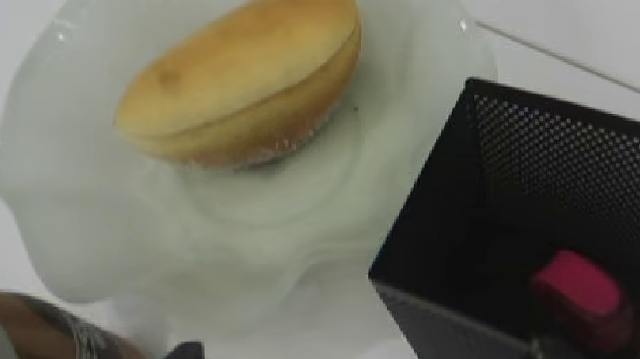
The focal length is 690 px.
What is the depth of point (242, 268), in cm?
31.9
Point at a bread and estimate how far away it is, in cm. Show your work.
Pixel: (247, 87)
Opposite edges: (145, 151), (359, 22)
Span in the image = √((359 − 145)² + (151 − 22)²) = 250 px
Real span ≈ 11.0 cm
Depth = focal length × real span ÷ span in the image = 690 × 11.0 ÷ 250 = 30.4 cm
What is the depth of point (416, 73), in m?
0.329
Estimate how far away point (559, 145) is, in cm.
21.2
